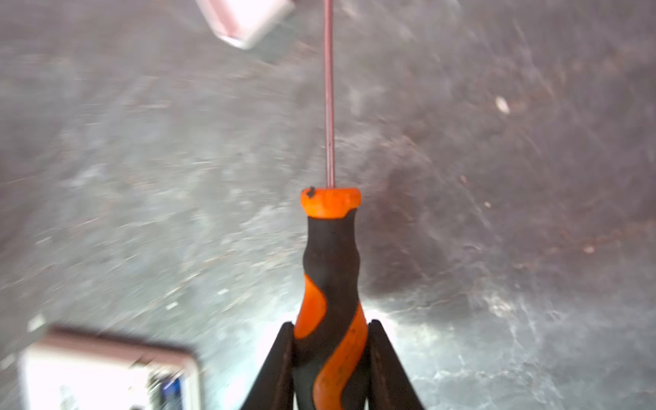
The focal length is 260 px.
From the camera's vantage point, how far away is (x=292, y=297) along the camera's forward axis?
0.142m

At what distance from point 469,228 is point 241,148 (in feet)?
0.395

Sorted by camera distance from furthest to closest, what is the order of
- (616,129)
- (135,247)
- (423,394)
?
(135,247)
(423,394)
(616,129)

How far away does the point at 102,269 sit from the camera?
174mm

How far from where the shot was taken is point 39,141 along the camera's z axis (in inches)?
6.96

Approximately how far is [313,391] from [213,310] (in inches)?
4.29

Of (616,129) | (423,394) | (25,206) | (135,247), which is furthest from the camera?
(25,206)

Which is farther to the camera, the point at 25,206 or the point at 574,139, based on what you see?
the point at 25,206

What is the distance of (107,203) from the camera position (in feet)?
0.549

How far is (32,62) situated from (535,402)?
348mm

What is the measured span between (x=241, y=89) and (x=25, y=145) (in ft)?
0.582

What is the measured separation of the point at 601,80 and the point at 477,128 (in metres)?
0.047

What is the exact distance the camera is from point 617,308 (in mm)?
108

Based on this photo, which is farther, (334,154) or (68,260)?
(68,260)

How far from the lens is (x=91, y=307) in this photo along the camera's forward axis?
180 millimetres

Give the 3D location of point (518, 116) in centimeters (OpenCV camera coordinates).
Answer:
(8.1, -3.5, 10.8)

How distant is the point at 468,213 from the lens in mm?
117

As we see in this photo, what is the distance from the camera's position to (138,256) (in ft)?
0.543

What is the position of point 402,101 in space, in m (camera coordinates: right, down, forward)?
(0.035, -0.046, 0.118)

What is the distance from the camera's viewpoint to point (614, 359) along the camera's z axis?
0.362 ft

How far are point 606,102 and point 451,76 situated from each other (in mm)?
59

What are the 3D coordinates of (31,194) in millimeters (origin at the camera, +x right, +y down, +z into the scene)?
(-215, -7, 183)

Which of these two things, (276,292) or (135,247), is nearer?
(276,292)
